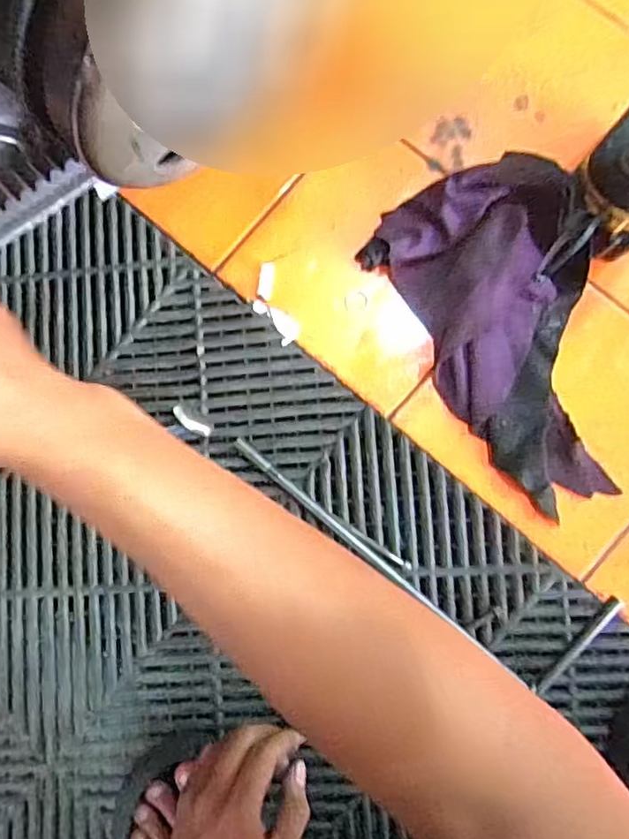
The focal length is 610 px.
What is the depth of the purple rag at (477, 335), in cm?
49.0
